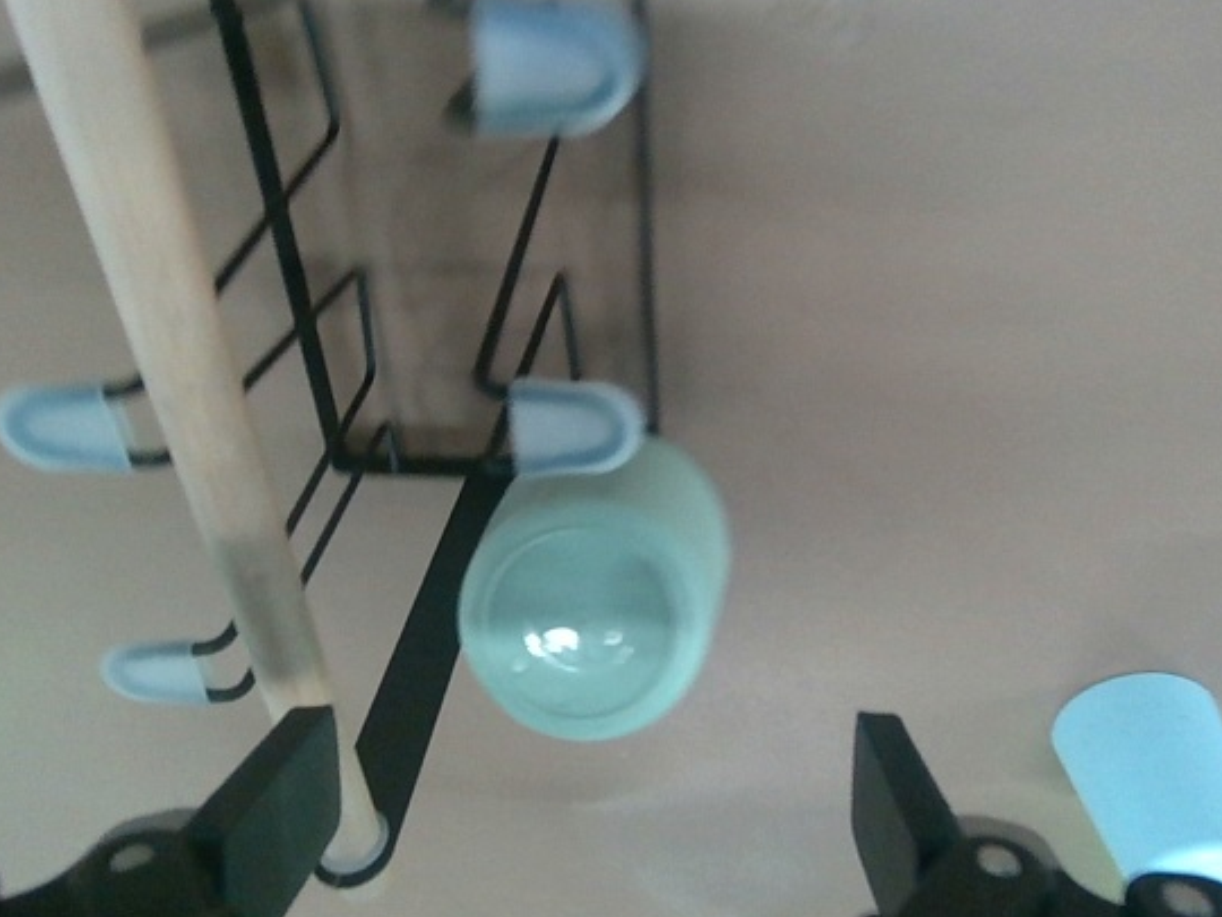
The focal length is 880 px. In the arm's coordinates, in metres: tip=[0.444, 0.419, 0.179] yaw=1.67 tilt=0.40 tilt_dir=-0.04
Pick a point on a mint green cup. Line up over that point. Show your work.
Mint green cup: pixel (596, 592)
Where the gripper would land: (624, 587)
Error right in the image ≈ -0.006 m
Error up in the image ≈ -0.001 m
Image right, in the arm's axes = (cos(yaw), sin(yaw)) = (cos(1.67), sin(1.67)) = (-0.099, 0.995)
Image up, in the arm's axes = (-sin(yaw), cos(yaw)) = (-0.995, -0.099)
Move = error right × image right + error up × image up = -0.006 × (-0.099, 0.995) + (-0.001) × (-0.995, -0.099) = (0.002, -0.006) m
New position = tip + move = (0.444, 0.419) + (0.002, -0.006) = (0.446, 0.413) m
Distance to move = √(0.002² + (-0.006)²) = 0.006 m
Already lined up (within 0.02 m)? 0.006 < 0.02, so yes
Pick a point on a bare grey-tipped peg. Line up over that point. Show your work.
Bare grey-tipped peg: pixel (575, 426)
Where the gripper would land: (624, 587)
Error right in the image ≈ -0.007 m
Error up in the image ≈ 0.048 m
Image right, in the arm's axes = (cos(yaw), sin(yaw)) = (cos(1.67), sin(1.67)) = (-0.099, 0.995)
Image up, in the arm's axes = (-sin(yaw), cos(yaw)) = (-0.995, -0.099)
Move = error right × image right + error up × image up = -0.007 × (-0.099, 0.995) + 0.048 × (-0.995, -0.099) = (-0.047, -0.012) m
New position = tip + move = (0.444, 0.419) + (-0.047, -0.012) = (0.397, 0.407) m
Distance to move = √((-0.047)² + (-0.012)²) = 0.049 m
Already lined up (within 0.02 m)? 0.049 ≥ 0.02, so no
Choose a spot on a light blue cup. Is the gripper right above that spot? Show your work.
Light blue cup: pixel (1168, 791)
Where the gripper would land: (624, 587)
Error right in the image ≈ 0.218 m
Error up in the image ≈ -0.187 m
Image right, in the arm's axes = (cos(yaw), sin(yaw)) = (cos(1.67), sin(1.67)) = (-0.099, 0.995)
Image up, in the arm's axes = (-sin(yaw), cos(yaw)) = (-0.995, -0.099)
Move = error right × image right + error up × image up = 0.218 × (-0.099, 0.995) + (-0.187) × (-0.995, -0.099) = (0.164, 0.235) m
New position = tip + move = (0.444, 0.419) + (0.164, 0.235) = (0.608, 0.654) m
Distance to move = √(0.164² + 0.235²) = 0.287 m
Lined up (within 0.02 m)? 0.287 ≥ 0.02, so no
